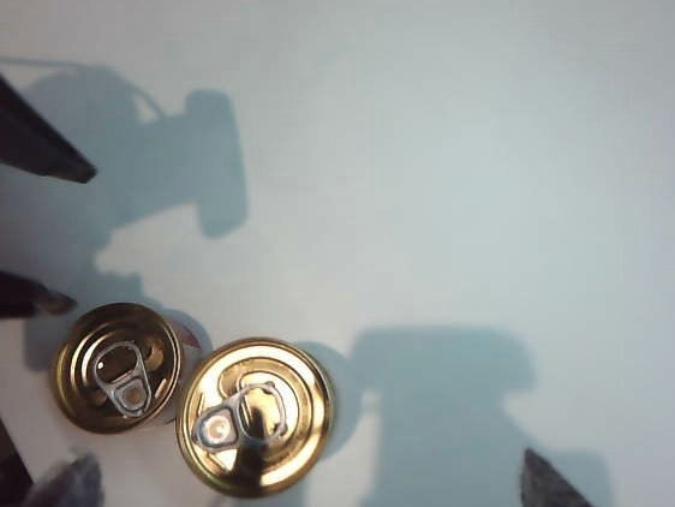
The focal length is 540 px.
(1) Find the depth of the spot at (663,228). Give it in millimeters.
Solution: 271 mm.
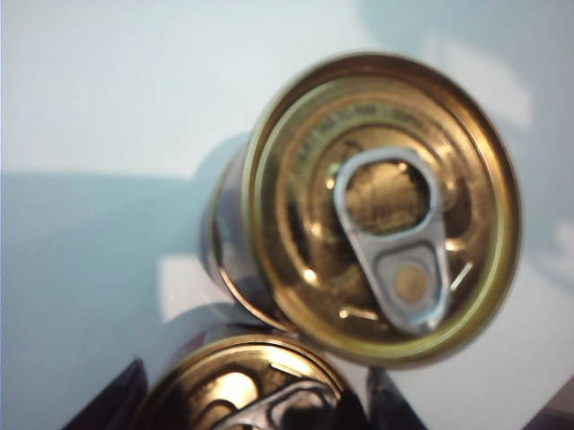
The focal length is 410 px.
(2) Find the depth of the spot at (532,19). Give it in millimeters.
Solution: 181 mm.
